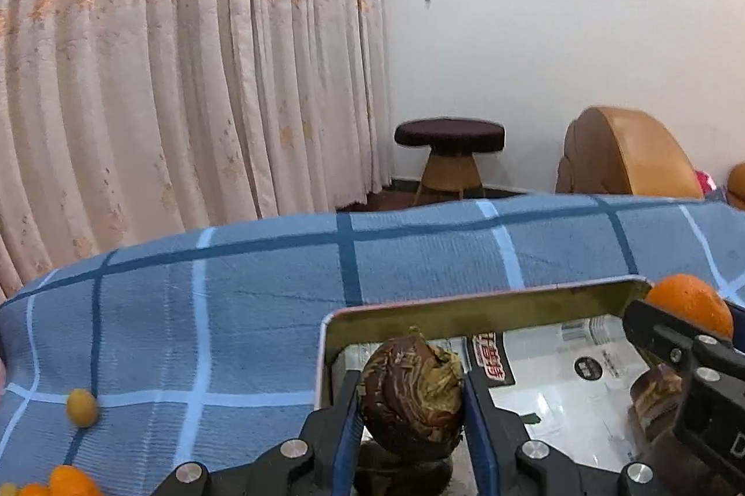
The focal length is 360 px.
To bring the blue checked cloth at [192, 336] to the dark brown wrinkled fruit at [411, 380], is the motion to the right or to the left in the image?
right
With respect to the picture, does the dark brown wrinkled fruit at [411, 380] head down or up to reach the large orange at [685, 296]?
up
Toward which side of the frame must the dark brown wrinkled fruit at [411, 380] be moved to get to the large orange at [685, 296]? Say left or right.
right
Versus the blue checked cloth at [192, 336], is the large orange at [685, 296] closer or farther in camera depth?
closer
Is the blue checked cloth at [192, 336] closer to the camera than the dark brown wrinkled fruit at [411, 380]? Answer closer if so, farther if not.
farther
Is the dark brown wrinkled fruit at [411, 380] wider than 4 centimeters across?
no
